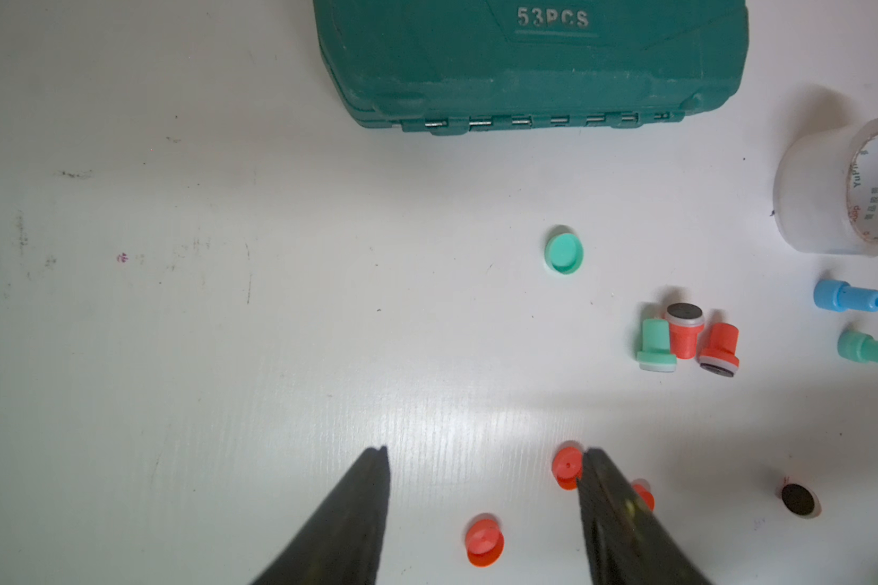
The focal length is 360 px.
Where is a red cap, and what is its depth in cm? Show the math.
Position in the image: (566, 466)
Endpoints: (567, 447), (567, 489)
Span in pixels = 489 − 447 = 42 px
True span ≈ 3.0 cm
Depth = focal length × true span ÷ span in pixels = 360 × 3.0 ÷ 42 = 25.7 cm
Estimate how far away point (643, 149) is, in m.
0.263
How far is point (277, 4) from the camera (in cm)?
19.1
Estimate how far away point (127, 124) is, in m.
0.177
